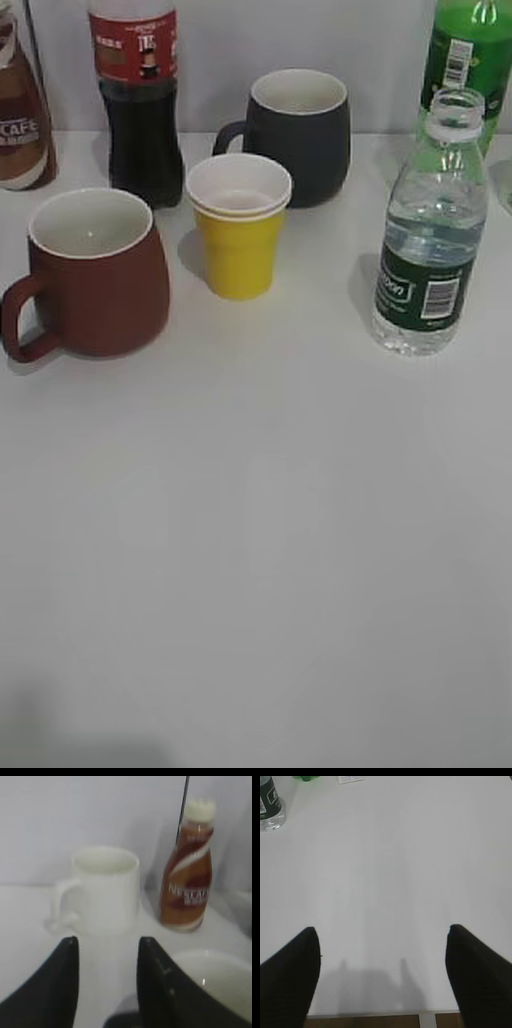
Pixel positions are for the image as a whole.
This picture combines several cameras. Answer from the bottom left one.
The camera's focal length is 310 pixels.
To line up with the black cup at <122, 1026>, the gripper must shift right.
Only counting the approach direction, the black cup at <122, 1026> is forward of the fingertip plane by 4.6 cm.
